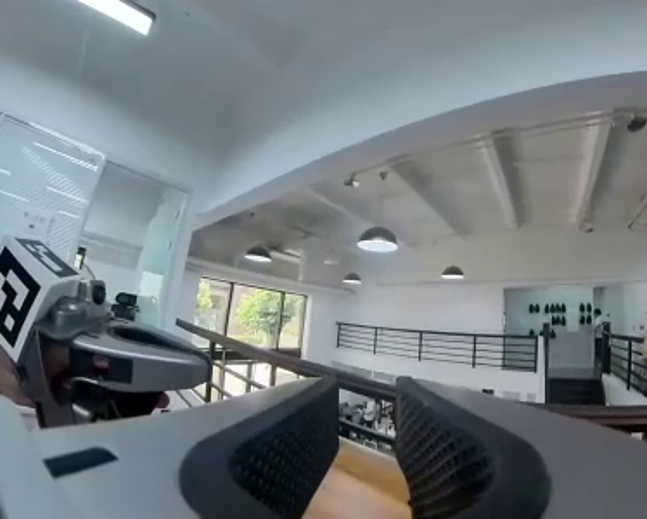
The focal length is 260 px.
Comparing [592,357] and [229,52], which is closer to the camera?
[229,52]

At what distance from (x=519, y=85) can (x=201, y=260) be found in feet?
18.86

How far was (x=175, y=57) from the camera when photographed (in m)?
2.33

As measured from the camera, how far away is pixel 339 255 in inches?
277.94

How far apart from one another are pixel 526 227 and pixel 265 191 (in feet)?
19.57

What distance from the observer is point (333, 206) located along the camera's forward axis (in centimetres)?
532.3

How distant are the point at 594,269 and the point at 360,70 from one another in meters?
6.21

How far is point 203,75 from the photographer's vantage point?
2587 mm

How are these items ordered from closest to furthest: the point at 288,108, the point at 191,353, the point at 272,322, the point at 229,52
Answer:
the point at 191,353, the point at 288,108, the point at 229,52, the point at 272,322

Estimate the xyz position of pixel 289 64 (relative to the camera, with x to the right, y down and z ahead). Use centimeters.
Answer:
(-41.3, -200.1, 236.7)

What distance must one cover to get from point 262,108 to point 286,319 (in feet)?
19.92

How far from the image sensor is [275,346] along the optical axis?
743.9 centimetres

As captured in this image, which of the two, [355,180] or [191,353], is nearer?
[191,353]

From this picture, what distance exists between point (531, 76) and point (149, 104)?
3439 mm

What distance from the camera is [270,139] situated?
210.6 cm

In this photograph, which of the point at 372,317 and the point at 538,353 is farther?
the point at 372,317

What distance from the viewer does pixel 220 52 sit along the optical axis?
2.29 m

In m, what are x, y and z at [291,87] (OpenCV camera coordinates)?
(-0.335, -1.559, 2.155)

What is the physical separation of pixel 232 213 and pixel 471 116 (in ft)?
7.59

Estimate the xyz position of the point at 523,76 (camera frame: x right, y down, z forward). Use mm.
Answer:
(774, -751, 731)

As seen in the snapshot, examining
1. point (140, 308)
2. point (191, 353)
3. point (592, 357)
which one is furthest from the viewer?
point (592, 357)

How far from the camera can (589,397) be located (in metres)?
3.52

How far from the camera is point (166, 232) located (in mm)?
2760
